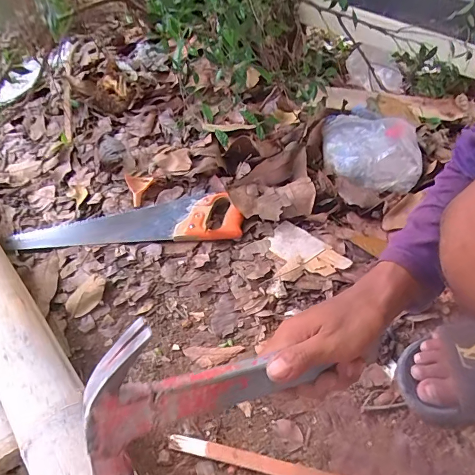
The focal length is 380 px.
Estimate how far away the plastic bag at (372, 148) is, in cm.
77.6
